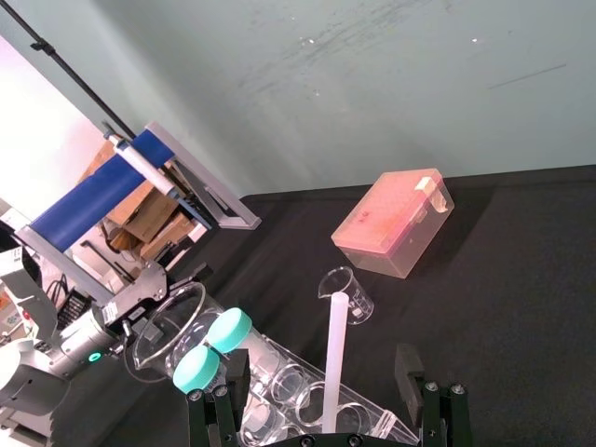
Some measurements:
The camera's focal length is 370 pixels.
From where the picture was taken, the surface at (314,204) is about 65.3cm away.
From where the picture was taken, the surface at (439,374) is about 28.3cm away.
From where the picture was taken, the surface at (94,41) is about 146.8cm away.
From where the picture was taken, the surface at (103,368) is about 68.9cm away.
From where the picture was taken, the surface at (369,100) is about 82.8cm away.
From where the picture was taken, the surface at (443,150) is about 80.8cm away.
